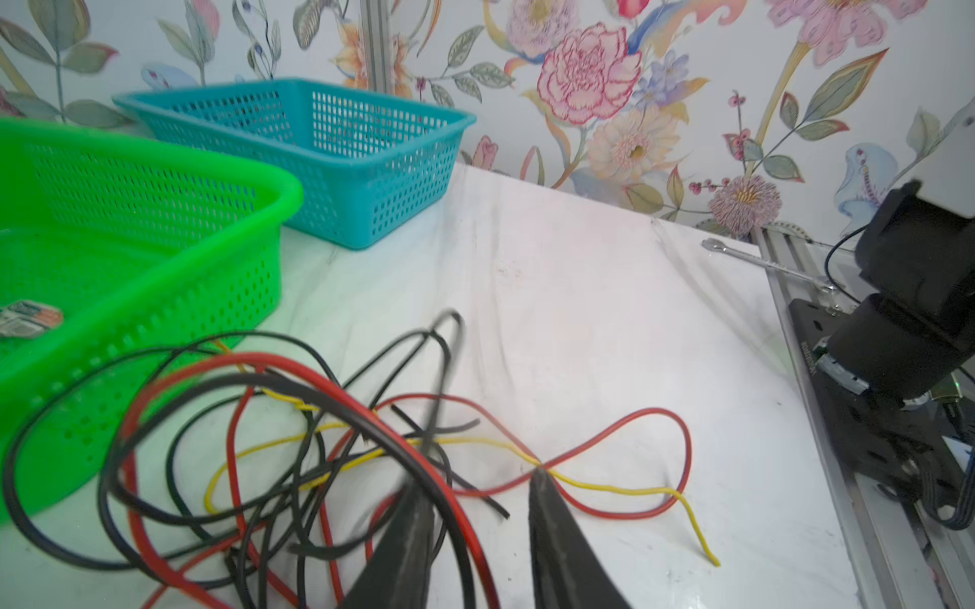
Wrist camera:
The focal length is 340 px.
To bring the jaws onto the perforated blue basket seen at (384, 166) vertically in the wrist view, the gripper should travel four centimetres up.
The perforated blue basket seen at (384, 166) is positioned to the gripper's left.
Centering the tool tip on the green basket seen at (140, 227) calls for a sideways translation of thirty-two centimetres to the left.
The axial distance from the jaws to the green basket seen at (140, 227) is twenty-five centimetres.
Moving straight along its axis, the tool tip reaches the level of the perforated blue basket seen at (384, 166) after twenty-eight centimetres.
